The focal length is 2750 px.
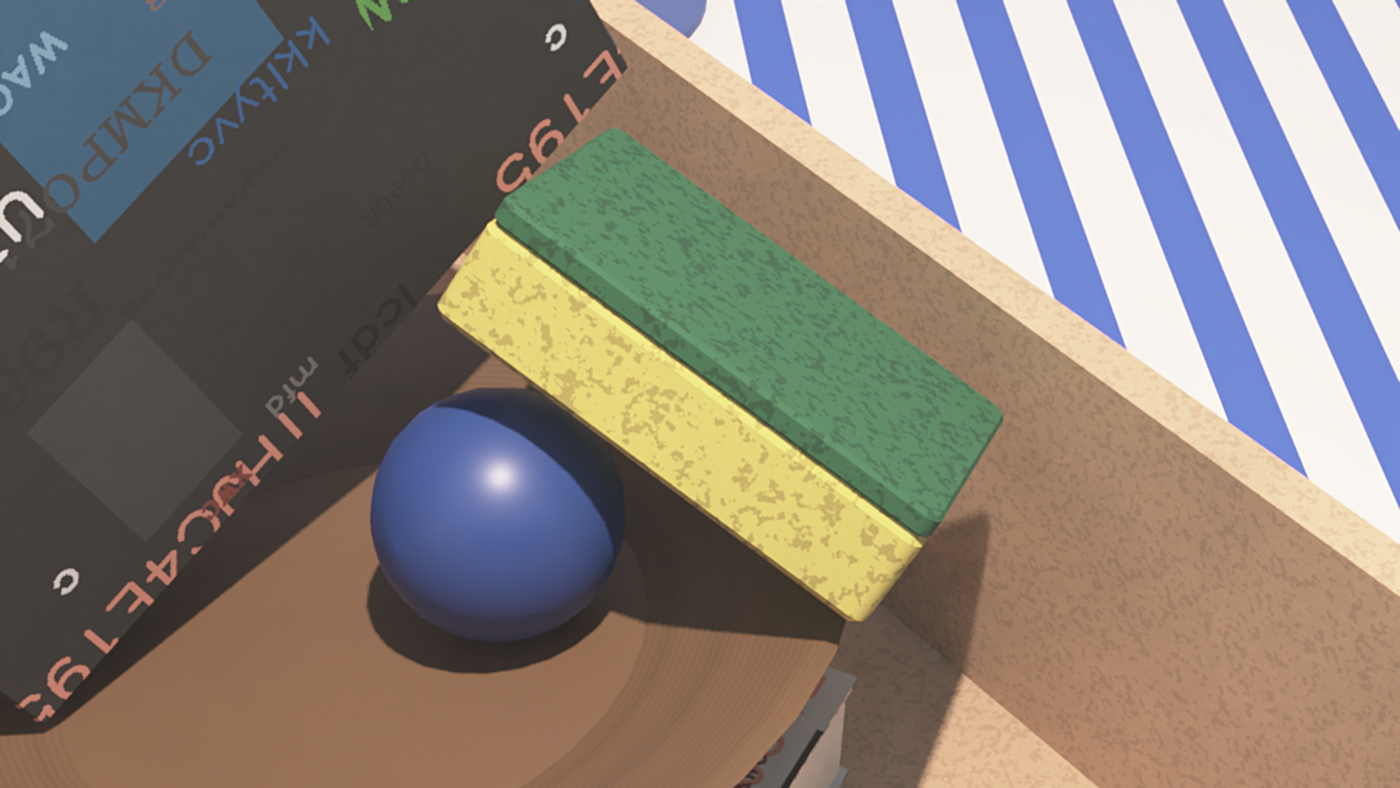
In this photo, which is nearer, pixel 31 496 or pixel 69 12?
pixel 69 12

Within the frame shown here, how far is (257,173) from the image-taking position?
573mm

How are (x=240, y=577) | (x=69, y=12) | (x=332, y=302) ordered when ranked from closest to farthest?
(x=69, y=12), (x=332, y=302), (x=240, y=577)

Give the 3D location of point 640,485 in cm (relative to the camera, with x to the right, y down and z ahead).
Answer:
(-1.4, 2.2, 64.9)

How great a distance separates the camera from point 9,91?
1.690 ft

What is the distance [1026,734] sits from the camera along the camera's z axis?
26.60 inches

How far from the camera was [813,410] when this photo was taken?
1.835 ft

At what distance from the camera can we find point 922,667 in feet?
2.268

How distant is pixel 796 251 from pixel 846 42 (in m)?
0.249

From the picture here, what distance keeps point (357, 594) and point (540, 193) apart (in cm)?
12.0

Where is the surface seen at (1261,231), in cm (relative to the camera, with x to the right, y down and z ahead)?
(17.1, -4.9, 83.5)

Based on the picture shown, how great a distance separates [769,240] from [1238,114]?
1.020ft

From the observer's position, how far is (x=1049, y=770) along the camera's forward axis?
2.188 feet

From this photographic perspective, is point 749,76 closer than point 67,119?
No

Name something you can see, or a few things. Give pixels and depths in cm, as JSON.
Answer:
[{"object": "ball", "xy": [497, 514], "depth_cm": 57.9}]

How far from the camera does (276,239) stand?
58.6 cm

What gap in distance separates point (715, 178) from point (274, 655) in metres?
0.164

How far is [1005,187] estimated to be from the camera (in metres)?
0.848
